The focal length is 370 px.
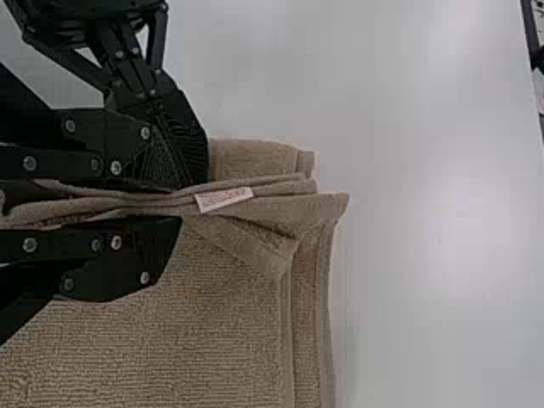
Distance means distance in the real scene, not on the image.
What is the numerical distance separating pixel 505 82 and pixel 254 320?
0.437 metres

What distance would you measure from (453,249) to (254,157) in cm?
19.7

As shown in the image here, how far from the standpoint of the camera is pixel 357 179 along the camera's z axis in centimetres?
34.1

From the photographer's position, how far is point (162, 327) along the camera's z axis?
0.249 metres

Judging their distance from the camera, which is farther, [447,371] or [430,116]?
[430,116]

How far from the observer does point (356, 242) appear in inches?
12.23

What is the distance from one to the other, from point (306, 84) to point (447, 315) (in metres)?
0.260

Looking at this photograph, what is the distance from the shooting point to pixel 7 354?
230 millimetres

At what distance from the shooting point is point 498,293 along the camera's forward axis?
309 mm

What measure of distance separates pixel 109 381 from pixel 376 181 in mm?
261

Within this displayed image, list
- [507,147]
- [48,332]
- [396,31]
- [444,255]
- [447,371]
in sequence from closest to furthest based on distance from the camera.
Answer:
[48,332] → [447,371] → [444,255] → [507,147] → [396,31]

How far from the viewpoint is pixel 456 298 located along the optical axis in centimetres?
30.1

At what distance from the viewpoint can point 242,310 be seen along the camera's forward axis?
0.852 ft

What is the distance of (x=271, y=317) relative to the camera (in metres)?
0.260

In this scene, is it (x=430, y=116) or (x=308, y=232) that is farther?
(x=430, y=116)

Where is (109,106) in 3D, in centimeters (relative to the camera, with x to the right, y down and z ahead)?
(-10.6, -6.5, 25.3)

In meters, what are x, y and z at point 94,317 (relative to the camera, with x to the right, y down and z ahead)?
(-0.112, 0.072, 0.244)

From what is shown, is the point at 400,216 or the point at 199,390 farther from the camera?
the point at 400,216

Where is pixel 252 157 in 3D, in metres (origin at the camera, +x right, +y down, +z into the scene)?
(-0.015, -0.038, 0.302)

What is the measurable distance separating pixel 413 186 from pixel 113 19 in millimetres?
279

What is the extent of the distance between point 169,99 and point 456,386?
11.85 inches

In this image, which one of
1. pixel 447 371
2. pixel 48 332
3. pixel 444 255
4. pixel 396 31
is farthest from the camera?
pixel 396 31

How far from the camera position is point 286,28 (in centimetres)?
41.9
